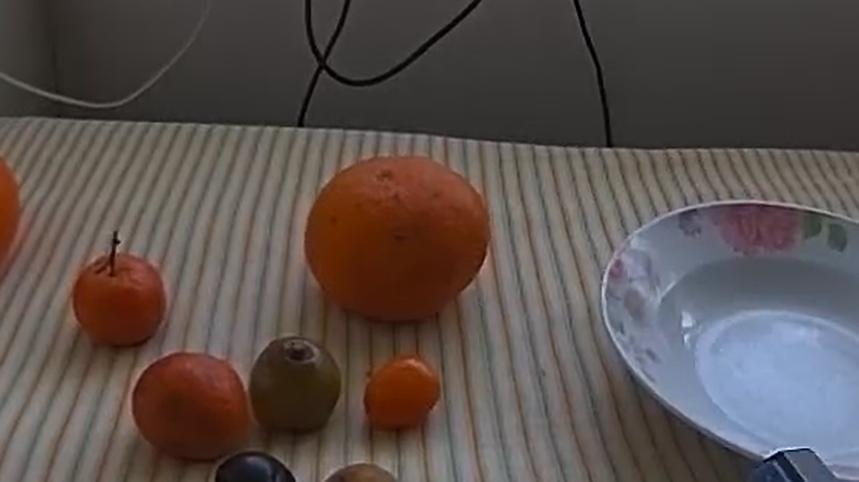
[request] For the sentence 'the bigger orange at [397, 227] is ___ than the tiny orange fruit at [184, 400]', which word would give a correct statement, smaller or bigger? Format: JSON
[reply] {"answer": "bigger"}
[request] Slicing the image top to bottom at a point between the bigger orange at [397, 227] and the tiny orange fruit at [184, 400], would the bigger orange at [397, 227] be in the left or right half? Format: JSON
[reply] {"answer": "right"}
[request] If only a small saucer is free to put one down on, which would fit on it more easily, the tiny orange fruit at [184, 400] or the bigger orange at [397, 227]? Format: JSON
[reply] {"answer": "the tiny orange fruit"}
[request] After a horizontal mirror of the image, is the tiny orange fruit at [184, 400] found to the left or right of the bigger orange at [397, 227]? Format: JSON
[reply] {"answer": "right"}
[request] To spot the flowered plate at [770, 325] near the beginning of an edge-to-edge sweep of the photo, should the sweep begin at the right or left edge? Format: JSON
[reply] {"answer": "right"}
